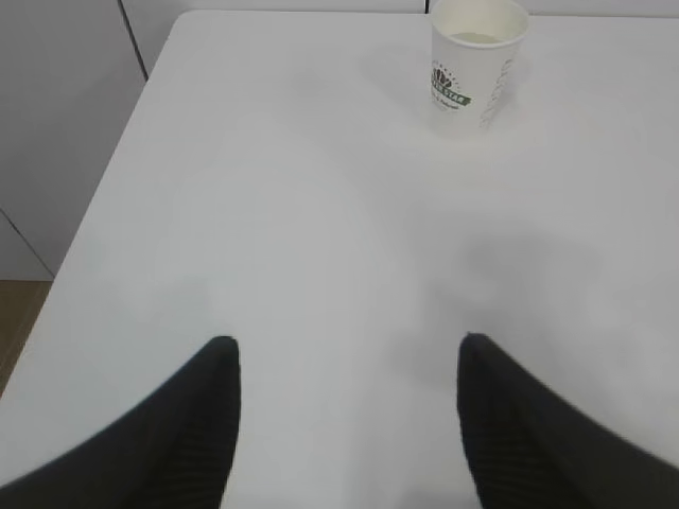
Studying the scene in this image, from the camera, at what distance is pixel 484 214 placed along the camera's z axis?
1.513ft

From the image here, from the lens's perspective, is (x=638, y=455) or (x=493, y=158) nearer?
(x=638, y=455)

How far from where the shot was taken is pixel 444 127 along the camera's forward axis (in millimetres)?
521

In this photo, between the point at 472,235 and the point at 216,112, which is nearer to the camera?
the point at 472,235

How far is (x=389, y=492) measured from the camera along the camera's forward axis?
12.62 inches

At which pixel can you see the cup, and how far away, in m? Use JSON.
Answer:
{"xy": [477, 64], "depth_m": 0.447}

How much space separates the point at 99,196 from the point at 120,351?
0.169m

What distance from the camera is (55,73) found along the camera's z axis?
776mm

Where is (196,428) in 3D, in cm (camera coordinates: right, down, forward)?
(-2.5, 3.3, 9.2)

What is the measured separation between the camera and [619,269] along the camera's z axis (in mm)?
423

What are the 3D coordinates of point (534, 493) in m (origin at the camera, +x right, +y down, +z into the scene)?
(0.030, 0.040, 0.082)

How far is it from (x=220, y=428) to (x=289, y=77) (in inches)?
21.24

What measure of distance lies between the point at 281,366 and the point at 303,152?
228 mm

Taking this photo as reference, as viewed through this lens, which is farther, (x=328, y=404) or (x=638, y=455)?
(x=328, y=404)

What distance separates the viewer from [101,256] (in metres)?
0.440

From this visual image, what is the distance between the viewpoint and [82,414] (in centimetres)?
35.5

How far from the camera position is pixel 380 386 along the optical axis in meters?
0.363

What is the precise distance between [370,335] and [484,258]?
119 millimetres
